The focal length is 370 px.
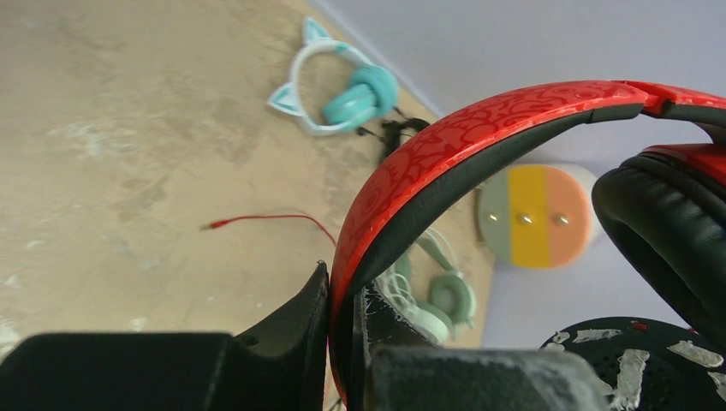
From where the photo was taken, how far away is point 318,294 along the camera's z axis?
0.109 m

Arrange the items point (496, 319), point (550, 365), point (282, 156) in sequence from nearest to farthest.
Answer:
point (550, 365) < point (282, 156) < point (496, 319)

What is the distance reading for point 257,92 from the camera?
0.532 metres

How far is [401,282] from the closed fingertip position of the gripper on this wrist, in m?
0.534

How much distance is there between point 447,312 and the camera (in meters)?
0.740

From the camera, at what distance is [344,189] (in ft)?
2.094

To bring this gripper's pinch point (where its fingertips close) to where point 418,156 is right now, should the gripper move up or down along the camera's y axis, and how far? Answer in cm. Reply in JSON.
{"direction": "up", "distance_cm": 4.1}

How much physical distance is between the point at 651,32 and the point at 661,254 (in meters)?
0.581

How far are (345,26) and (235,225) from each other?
0.397m

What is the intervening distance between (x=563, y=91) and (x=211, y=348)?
11.2 centimetres

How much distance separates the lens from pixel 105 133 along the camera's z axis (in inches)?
16.06

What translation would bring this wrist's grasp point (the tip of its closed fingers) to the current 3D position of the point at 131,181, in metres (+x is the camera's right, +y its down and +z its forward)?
(-0.268, -0.057, 0.276)

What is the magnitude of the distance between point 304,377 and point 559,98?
9.8cm

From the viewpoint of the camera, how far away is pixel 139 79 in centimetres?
43.1

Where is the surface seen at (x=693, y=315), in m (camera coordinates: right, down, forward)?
(0.115, 0.038, 0.129)

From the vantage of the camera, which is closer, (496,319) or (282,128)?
(282,128)

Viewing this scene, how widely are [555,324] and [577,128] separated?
0.452 m

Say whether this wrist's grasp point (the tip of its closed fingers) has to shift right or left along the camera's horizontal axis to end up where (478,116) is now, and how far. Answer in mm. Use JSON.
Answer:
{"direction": "right", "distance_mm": 40}

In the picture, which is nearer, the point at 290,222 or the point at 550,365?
the point at 550,365

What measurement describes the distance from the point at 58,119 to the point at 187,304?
24.9 cm

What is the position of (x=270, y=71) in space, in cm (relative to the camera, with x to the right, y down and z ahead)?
(-14.7, -20.5, 54.7)

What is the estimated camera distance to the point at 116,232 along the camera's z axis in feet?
1.355

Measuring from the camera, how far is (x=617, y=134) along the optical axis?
758 mm

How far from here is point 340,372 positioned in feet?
0.386

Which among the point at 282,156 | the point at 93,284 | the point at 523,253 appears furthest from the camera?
the point at 523,253

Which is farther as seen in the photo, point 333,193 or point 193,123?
point 333,193

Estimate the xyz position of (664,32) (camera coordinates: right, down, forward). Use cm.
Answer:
(42.7, -25.5, 52.5)
